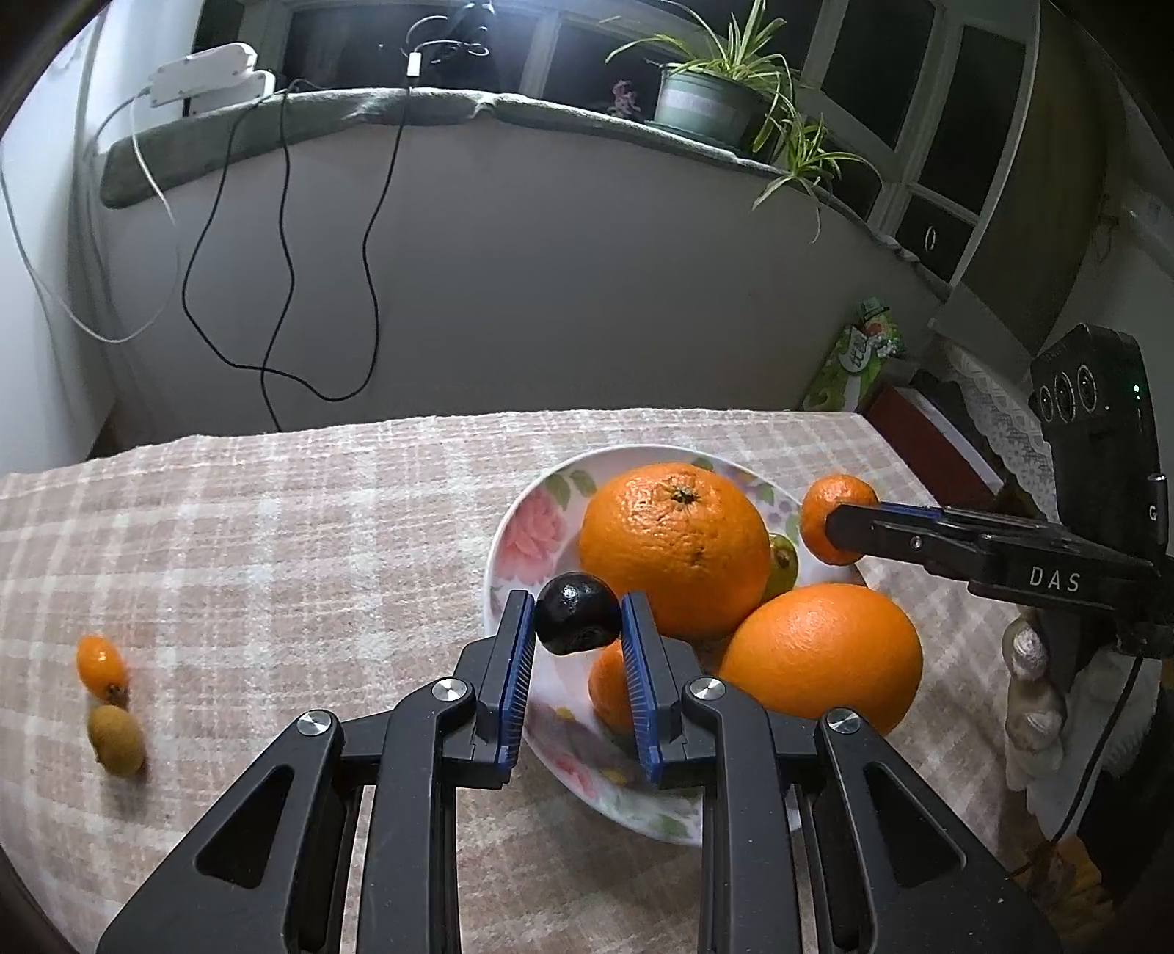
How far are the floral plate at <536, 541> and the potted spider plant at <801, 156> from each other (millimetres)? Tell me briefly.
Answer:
Looks like 488 mm.
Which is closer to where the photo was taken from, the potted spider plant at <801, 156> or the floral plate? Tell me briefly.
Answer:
The floral plate, by the look of it.
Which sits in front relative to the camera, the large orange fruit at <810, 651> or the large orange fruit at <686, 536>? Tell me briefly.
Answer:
The large orange fruit at <810, 651>, I think.
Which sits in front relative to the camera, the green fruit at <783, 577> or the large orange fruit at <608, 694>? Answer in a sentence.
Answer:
The large orange fruit is the nearer one.
